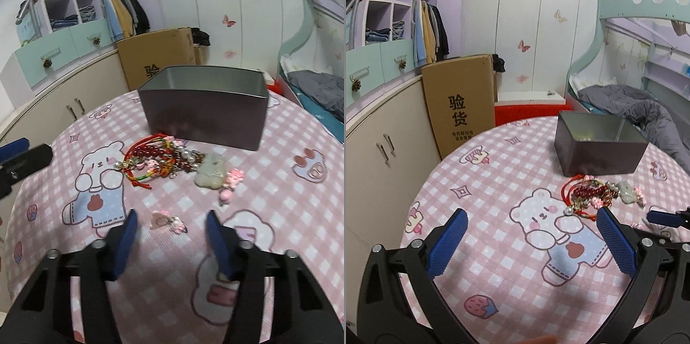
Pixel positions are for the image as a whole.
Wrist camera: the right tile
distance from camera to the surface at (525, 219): 7.5 in
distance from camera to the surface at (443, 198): 8.2 in
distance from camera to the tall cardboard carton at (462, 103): 36.2 in
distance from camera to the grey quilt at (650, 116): 32.5 in
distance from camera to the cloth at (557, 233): 6.9 in
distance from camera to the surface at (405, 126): 27.1 in
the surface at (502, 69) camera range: 49.7 in
